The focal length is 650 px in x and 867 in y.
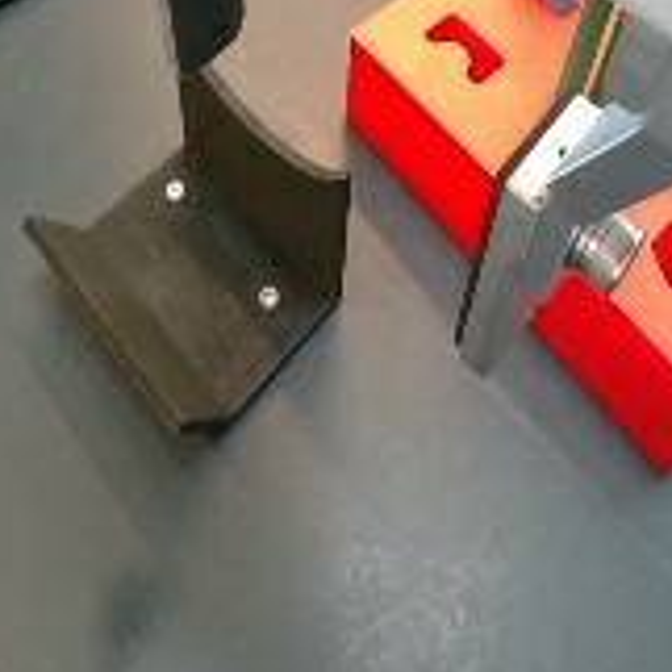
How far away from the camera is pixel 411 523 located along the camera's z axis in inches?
11.82

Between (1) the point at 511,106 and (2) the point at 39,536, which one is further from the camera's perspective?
(1) the point at 511,106

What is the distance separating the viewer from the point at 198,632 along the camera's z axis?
27.5cm

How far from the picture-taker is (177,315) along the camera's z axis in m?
0.330

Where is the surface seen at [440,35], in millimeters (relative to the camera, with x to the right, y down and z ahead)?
(60, -131, 373)

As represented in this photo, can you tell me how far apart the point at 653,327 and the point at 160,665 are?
0.771ft

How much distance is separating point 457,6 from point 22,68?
0.275 meters

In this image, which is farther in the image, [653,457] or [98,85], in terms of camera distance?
[98,85]

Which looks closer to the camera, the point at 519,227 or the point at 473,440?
the point at 519,227

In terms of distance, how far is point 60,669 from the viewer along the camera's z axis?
26.5 cm

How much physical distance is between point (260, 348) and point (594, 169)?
24.2 centimetres

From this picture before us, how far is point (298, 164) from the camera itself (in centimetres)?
30.4

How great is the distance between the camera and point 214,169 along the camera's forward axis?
14.23 inches

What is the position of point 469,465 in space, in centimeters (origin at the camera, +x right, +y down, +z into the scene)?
(6.2, 4.5, 31.3)

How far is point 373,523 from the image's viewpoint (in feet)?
0.981

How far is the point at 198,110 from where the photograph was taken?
1.138ft

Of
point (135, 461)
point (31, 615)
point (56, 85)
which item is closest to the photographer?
point (31, 615)

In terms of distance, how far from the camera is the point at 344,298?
348 mm

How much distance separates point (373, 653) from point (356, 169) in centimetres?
20.4

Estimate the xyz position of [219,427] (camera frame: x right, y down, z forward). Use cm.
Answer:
(-5.6, 3.2, 30.8)

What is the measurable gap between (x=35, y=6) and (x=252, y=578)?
33.5 centimetres

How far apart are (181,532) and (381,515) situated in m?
0.090

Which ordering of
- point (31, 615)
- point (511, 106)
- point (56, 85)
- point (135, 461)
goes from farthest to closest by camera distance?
1. point (56, 85)
2. point (511, 106)
3. point (135, 461)
4. point (31, 615)
